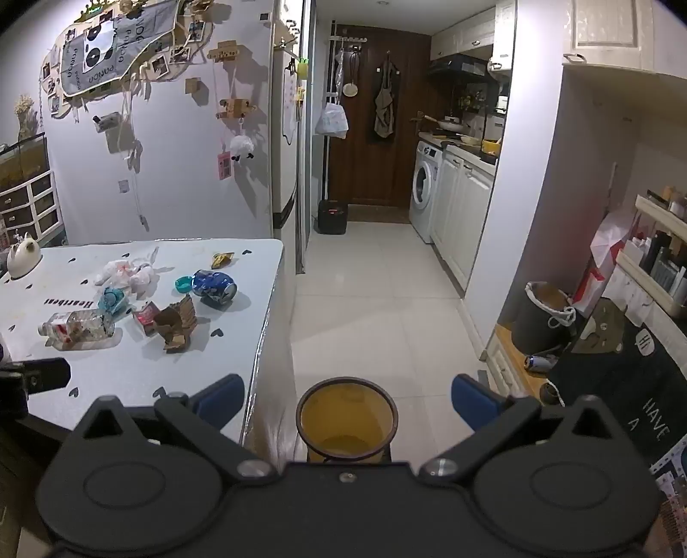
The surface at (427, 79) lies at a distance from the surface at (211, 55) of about 2.50 m.
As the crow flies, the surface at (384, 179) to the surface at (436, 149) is 0.91 m.
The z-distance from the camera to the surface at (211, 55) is 0.79 m.
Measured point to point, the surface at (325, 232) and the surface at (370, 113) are 1.30 m apart.
